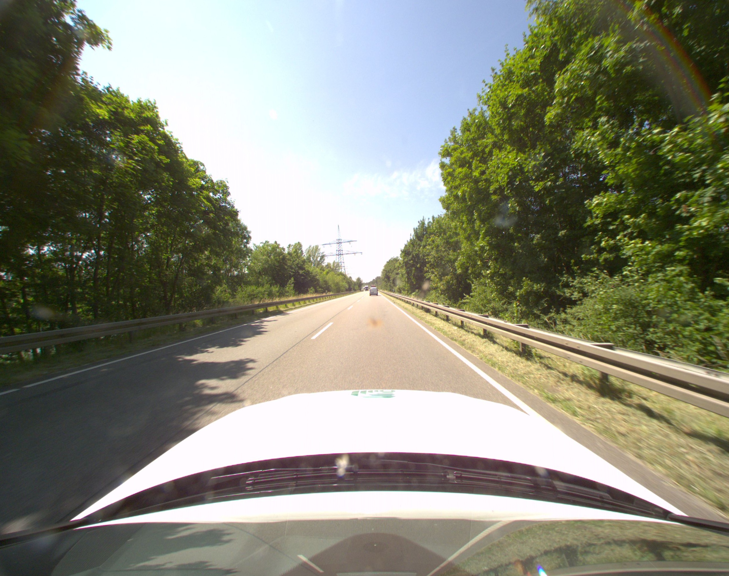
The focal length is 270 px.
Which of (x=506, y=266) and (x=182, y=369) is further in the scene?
(x=506, y=266)

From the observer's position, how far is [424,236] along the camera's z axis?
38272 millimetres

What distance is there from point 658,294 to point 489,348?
342 cm

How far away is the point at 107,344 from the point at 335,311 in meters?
11.4

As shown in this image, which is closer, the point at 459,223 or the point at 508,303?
the point at 508,303

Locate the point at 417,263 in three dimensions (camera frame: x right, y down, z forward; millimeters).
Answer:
(7169, -3408, 40914)

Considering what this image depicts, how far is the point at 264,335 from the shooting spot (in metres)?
9.21

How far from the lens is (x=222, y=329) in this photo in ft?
35.3

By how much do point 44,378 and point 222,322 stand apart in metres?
7.85

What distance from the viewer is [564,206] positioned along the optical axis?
34.2 ft

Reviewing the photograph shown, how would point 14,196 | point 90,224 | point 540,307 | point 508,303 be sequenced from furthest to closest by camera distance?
point 508,303 > point 540,307 > point 90,224 > point 14,196

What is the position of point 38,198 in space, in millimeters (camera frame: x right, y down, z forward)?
(-8342, -2175, 6870)

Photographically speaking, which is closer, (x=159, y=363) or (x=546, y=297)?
(x=159, y=363)

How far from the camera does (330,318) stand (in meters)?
14.0

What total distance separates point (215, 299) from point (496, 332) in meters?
21.4

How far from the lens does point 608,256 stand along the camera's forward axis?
8.53 m

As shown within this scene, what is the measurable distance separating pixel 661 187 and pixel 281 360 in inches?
373

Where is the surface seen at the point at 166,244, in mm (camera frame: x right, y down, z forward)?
(-11476, -2324, 15420)

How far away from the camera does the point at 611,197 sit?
24.6ft

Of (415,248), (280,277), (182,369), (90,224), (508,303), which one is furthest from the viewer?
(280,277)

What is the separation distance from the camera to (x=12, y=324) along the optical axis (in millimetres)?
7454

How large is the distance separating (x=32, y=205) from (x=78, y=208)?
30.5 inches

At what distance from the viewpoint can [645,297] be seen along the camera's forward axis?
6.18 meters
